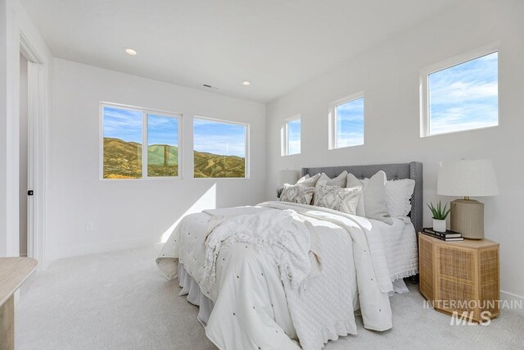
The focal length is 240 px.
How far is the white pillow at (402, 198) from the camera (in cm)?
235.7
